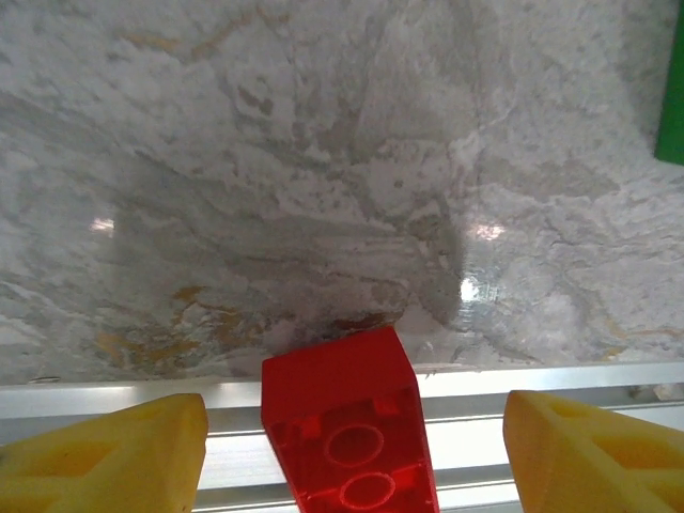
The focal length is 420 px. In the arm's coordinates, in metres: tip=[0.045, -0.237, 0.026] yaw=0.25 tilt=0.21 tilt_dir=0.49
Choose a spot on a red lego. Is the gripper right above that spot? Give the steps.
Red lego: at (340, 401)
Where the gripper would land: (353, 414)
Gap right in the picture ≈ -0.004 m
Gap up in the picture ≈ 0.008 m
Picture right, in the arm's axes = (cos(yaw), sin(yaw)) = (cos(0.25), sin(0.25)) = (0.969, 0.247)
Picture up, in the arm's axes = (-sin(yaw), cos(yaw)) = (-0.247, 0.969)
Move = gap right * picture right + gap up * picture up = -0.004 * (0.969, 0.247) + 0.008 * (-0.247, 0.969) = (-0.006, 0.007) m
Goal = tip + move = (0.045, -0.237) + (-0.006, 0.007) = (0.039, -0.230) m
Length of the move = sqrt((-0.006)^2 + 0.007^2) = 0.009 m
Lined up (within 0.02 m)? 0.009 < 0.02, so yes
